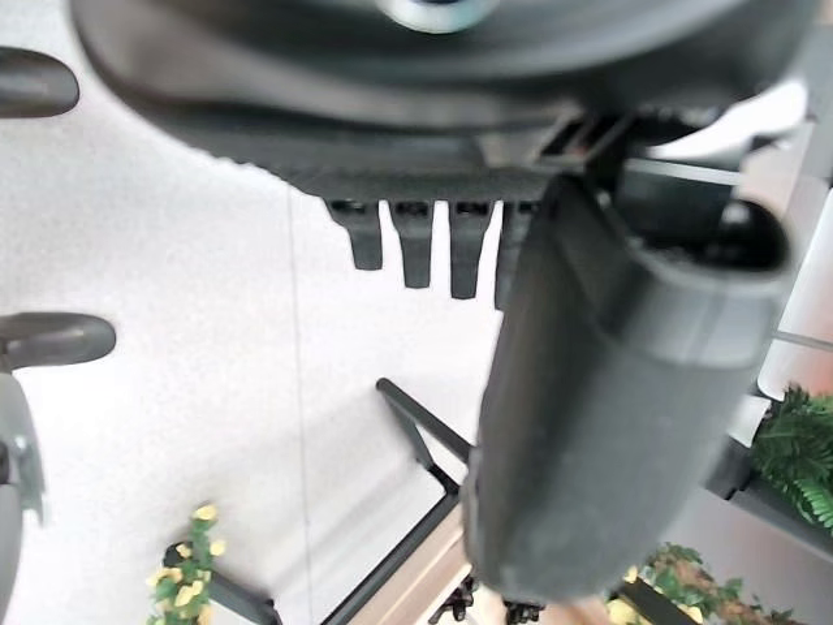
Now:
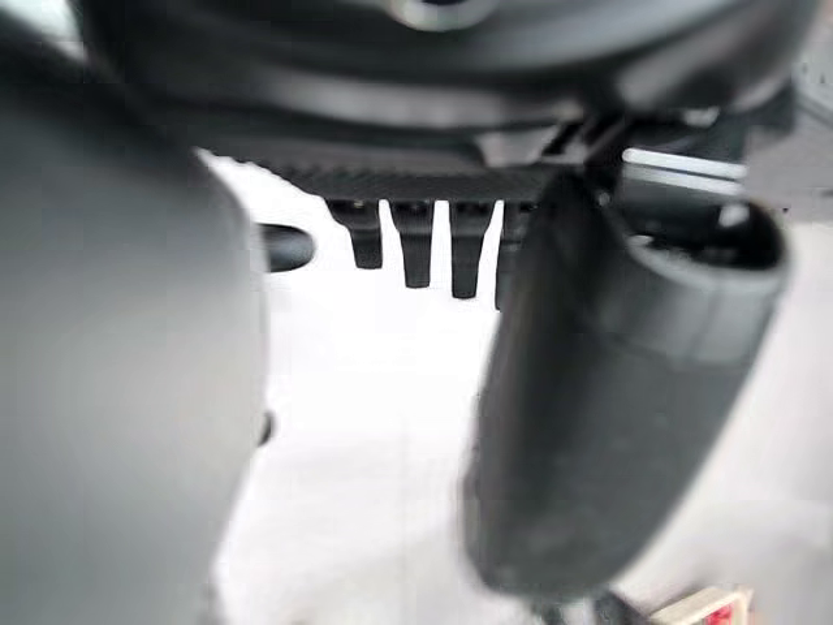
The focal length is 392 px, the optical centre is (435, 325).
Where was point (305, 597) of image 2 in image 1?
[212, 491]
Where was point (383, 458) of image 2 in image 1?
[277, 365]
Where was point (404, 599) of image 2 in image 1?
[310, 477]
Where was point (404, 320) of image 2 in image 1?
[286, 225]
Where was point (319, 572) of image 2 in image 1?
[224, 469]
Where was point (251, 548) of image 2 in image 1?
[147, 460]
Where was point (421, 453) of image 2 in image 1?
[316, 357]
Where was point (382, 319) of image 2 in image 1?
[260, 224]
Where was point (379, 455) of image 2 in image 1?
[273, 362]
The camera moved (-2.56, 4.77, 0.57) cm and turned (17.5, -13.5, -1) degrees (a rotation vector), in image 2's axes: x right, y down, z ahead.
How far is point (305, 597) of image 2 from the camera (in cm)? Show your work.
In image 1: (212, 491)
Lens distortion: small
Corrected for the turn = (212, 491) rotated by (-17.5, 13.5, 1) degrees = (289, 625)
Disparity in y = 625 - 597 = 28 px
Pixels from centre = 625 - 325 = 300 px
Depth = (focal length * move down - pixels from centre * move ahead) / disparity = (392 * 4.77 - 300 * 0.57) / 28 = (1869.84 - 171) / 28 = 1698.84 / 28 = 60.7 cm
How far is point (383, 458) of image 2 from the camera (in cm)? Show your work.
In image 1: (277, 365)
Lens distortion: small
Corrected for the turn = (277, 365) rotated by (-17.5, 13.5, 1) degrees = (368, 485)
Disparity in y = 485 - 458 = 27 px
Pixels from centre = 485 - 325 = 160 px
Depth = (focal length * move down - pixels from centre * move ahead) / disparity = (392 * 4.77 - 160 * 0.57) / 27 = (1869.84 - 91.2) / 27 = 1778.64 / 27 = 65.9 cm
